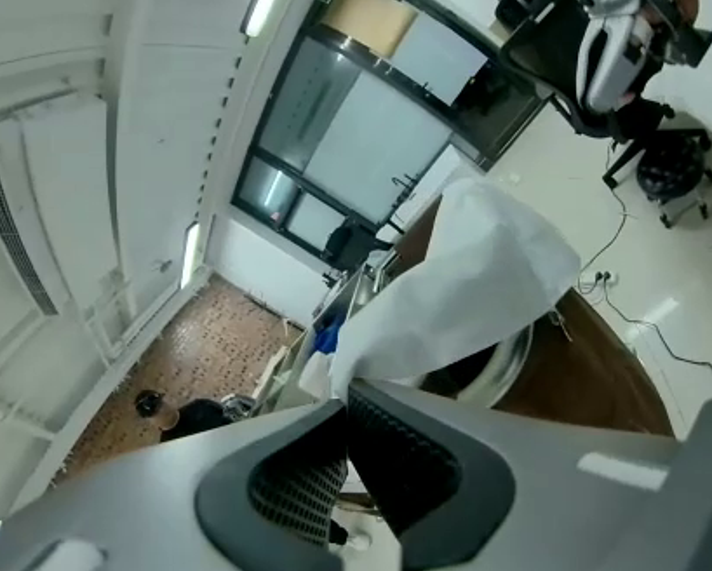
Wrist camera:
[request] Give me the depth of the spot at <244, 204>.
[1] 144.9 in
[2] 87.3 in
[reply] 1
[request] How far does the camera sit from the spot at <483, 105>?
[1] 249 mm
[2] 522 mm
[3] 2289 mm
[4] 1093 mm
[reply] 3
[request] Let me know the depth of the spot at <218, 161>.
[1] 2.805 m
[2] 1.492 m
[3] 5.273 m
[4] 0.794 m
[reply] 1
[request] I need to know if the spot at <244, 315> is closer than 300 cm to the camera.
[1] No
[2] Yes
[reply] 1
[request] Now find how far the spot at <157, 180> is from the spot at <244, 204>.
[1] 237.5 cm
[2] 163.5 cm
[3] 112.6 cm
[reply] 2
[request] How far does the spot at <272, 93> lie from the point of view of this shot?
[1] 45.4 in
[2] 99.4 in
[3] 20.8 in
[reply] 2
